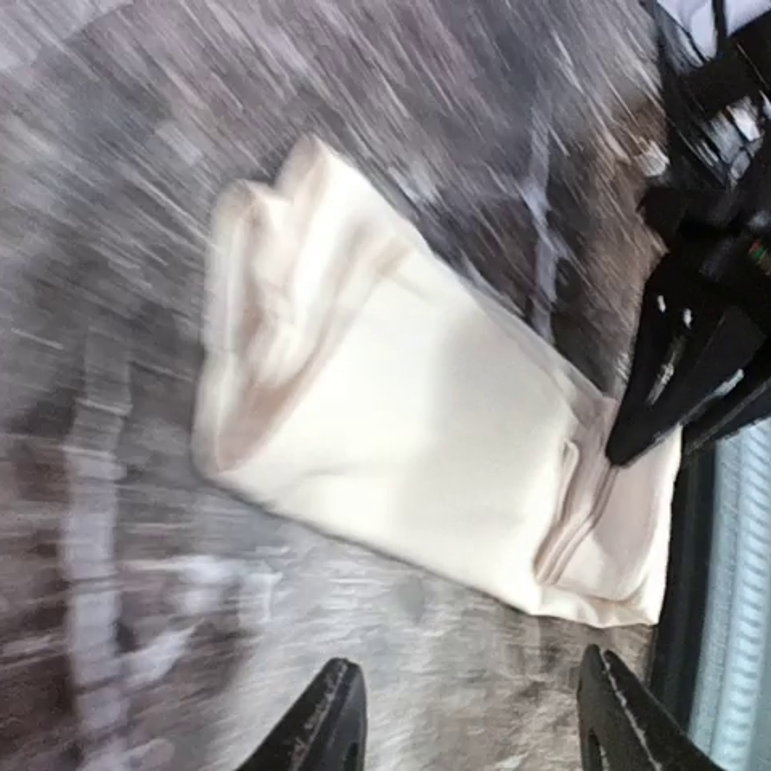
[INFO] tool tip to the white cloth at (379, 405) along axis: 9.9 centimeters
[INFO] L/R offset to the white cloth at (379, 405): left 3.0 centimeters
